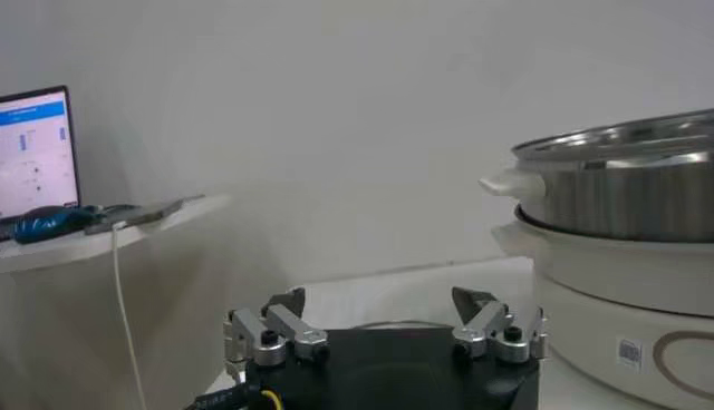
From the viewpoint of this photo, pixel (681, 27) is 58.0 cm away.
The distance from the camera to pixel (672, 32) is 58.3 cm.
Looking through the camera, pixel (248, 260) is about 78.9 cm away.
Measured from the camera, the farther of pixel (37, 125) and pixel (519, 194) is pixel (37, 125).
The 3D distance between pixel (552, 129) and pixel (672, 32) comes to 22.1 cm.
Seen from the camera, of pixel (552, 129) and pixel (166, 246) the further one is pixel (166, 246).
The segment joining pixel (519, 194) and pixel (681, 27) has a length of 51.1 cm.
